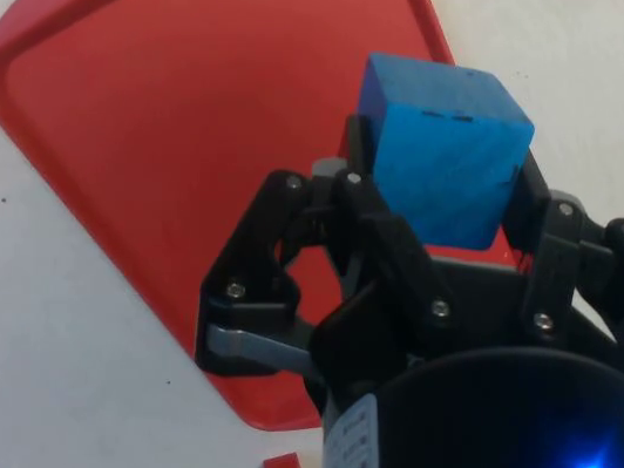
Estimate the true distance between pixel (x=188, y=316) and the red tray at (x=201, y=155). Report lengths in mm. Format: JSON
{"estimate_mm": 128}

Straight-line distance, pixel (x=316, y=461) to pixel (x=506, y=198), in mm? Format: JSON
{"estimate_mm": 471}

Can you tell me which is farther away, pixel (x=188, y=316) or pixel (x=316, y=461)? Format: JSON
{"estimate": "pixel (x=316, y=461)"}

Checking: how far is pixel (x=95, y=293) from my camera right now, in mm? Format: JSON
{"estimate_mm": 512}

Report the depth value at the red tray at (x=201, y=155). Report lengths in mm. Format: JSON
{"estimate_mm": 471}

